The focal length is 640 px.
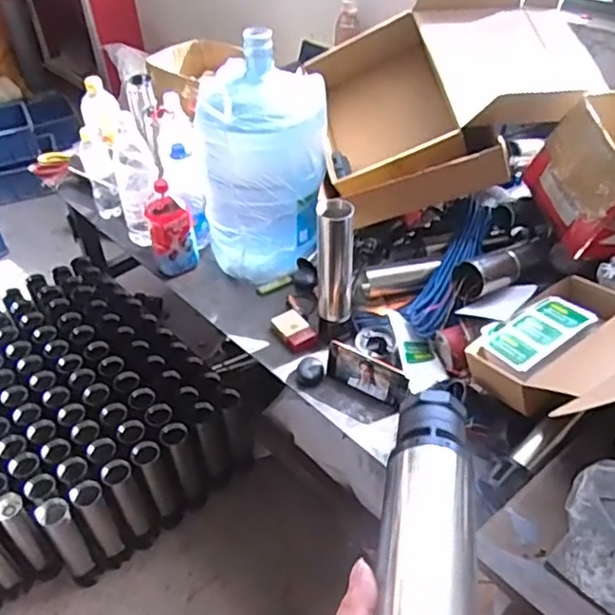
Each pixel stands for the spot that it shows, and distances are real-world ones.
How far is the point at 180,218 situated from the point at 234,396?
1.613ft

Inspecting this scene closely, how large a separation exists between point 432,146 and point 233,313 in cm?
53.4

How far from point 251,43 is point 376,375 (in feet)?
2.248

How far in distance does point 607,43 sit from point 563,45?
305 mm

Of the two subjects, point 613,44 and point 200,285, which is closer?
point 200,285

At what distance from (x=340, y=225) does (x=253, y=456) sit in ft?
2.874

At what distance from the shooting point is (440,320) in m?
1.216

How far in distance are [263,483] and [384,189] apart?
34.21 inches

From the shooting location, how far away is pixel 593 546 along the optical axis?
67.4 centimetres

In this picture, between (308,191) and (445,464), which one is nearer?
(445,464)

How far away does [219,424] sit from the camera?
1614 mm

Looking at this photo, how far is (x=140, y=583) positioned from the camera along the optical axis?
1.572 m

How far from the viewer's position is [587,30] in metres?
1.599

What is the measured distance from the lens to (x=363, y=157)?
1562mm

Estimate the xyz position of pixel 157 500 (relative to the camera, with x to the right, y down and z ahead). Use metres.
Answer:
(-0.376, 0.482, 1.592)

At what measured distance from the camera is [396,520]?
1.373 ft

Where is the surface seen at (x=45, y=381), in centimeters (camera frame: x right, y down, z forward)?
(-69.7, 19.5, 169.4)

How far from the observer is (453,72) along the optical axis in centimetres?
136.4

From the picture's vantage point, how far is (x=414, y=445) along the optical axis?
474 mm

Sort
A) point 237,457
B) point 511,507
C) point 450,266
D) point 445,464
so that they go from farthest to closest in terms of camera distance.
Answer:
point 237,457, point 450,266, point 511,507, point 445,464

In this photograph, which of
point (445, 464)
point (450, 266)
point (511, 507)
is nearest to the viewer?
point (445, 464)

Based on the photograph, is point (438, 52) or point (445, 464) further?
point (438, 52)

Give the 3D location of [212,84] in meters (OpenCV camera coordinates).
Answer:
(-0.209, -0.487, 1.396)
